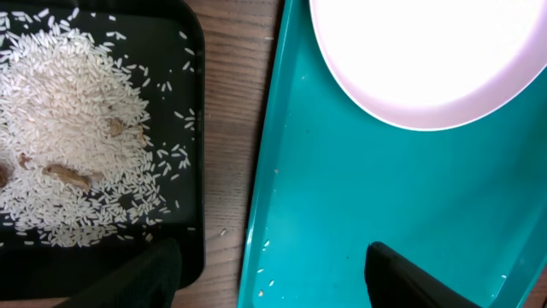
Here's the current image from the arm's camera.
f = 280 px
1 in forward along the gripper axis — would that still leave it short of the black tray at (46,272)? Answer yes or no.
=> Yes.
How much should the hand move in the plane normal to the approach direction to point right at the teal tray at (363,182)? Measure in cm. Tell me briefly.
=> The gripper should go 7.4 cm right and 4.9 cm down.
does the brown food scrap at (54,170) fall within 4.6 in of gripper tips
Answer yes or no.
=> No.
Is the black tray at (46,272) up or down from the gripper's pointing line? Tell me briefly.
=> Go down.
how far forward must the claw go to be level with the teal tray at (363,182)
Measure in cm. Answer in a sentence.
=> Measured along the approach axis, the fingertips are short of the teal tray at (363,182) by 12.5 cm.
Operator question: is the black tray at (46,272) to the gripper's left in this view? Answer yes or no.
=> Yes.
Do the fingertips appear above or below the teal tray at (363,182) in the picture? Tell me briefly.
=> In the picture, the fingertips are below the teal tray at (363,182).
